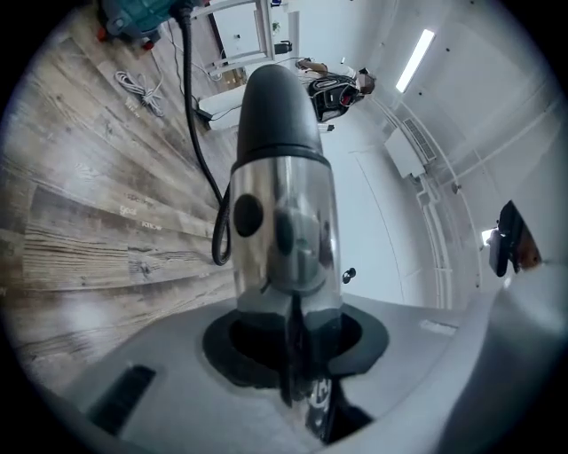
Farther one, the point at (x=398, y=264) or the point at (x=187, y=183)?
the point at (x=398, y=264)
From where this photo was taken, how far away is the point at (x=374, y=198)? In feet, please.
about 7.1 feet
Please tell me the depth of the point at (x=403, y=171) as seen from the camera. In feet, please.
about 7.1 feet
Compute the depth of the point at (x=357, y=160) in camera coordinates. In feet, please.
about 7.8 feet
The point at (x=345, y=258): how much farther than the point at (x=192, y=272)? In feet, please.
about 4.9 feet
Determine the distance from the point at (x=192, y=272) to the point at (x=345, y=258). In feet, please.
about 6.6 feet
